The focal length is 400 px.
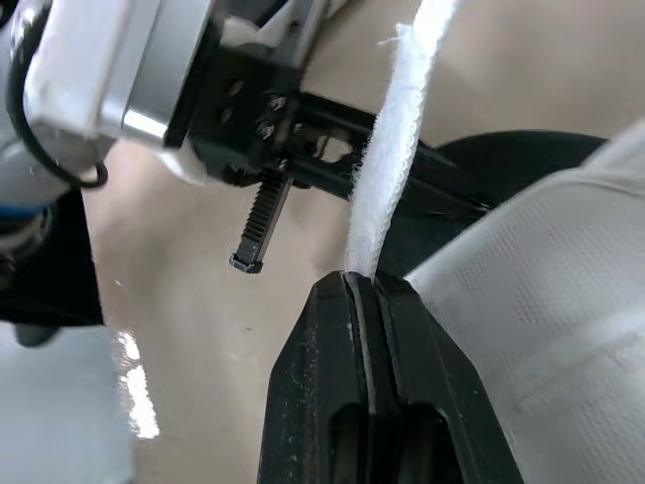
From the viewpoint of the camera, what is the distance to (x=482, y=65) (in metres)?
0.171

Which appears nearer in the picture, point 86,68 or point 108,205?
point 86,68

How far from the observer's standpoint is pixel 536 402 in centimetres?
8.0

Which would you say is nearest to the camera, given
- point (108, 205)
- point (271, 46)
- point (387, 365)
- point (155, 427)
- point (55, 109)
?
point (387, 365)

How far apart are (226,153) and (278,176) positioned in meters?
0.036

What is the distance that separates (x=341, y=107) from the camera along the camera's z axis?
0.145 meters

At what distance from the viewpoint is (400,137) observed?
0.276 feet

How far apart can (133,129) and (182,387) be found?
184 millimetres

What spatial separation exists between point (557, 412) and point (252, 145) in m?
0.105

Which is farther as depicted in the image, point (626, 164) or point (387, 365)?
point (626, 164)

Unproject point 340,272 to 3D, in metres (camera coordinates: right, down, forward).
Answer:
(0.004, 0.006, 0.084)

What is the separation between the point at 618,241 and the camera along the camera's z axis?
8.6cm

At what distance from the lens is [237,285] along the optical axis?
223mm

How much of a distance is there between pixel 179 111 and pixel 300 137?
0.200ft

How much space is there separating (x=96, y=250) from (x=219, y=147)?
9.77 inches

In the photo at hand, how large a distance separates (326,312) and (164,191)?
0.244 meters

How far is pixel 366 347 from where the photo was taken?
0.063m

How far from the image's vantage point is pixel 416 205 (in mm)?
135

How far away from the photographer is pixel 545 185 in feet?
0.327

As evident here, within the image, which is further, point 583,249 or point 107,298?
point 107,298

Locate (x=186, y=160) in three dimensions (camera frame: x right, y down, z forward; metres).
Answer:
(-0.048, -0.030, 0.140)

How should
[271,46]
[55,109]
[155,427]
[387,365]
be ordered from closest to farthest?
[387,365]
[55,109]
[271,46]
[155,427]

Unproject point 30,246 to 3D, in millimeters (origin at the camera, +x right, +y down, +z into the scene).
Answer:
(-201, 1, 269)
